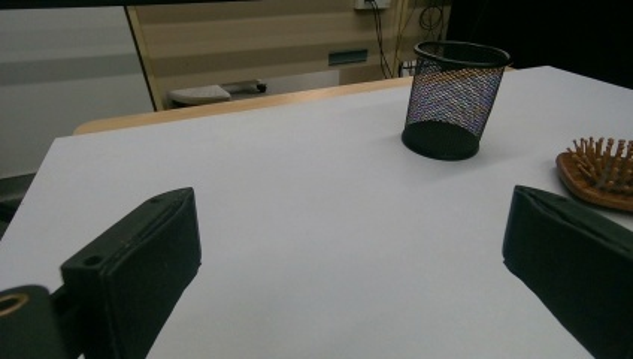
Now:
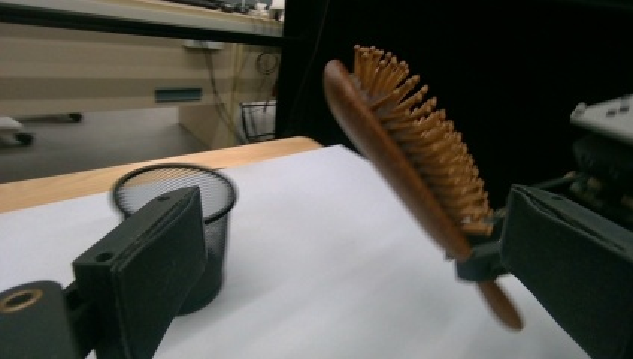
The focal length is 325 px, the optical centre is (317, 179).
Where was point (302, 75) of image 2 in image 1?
[473, 22]
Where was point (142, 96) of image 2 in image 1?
[318, 60]
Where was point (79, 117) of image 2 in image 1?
[265, 88]
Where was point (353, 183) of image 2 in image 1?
[578, 92]
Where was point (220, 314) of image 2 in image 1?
[485, 163]
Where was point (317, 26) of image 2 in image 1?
out of view
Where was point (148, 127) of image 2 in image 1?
hidden
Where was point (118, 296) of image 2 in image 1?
on the gripper
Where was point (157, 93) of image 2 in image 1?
[330, 57]
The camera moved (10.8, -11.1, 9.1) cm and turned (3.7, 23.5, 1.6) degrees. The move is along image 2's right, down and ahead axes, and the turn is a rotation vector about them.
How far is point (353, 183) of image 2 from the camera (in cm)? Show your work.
In image 1: (578, 92)
Lens distortion: small
Without the rotation = (578, 92) rotated by (-3.7, -23.5, -1.6) degrees = (402, 124)
Shift in y = 124 - 183 = -59 px
Pixels from centre = 124 - 179 = -55 px
Depth = (focal length * move down - pixels from centre * move ahead) / shift = (325 * (-11.1) - (-55) * 9.1) / (-59) = (-3607.5 - (-500.5)) / (-59) = -3107 / (-59) = 52.7 cm
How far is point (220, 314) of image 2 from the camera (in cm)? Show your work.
In image 1: (485, 163)
Lens distortion: small
Without the rotation = (485, 163) rotated by (-3.7, -23.5, -1.6) degrees = (338, 182)
Shift in y = 182 - 314 = -132 px
Pixels from centre = 182 - 179 = 3 px
Depth = (focal length * move down - pixels from centre * move ahead) / shift = (325 * (-11.1) - 3 * 9.1) / (-132) = (-3607.5 - 27.3) / (-132) = -3634.8 / (-132) = 27.5 cm
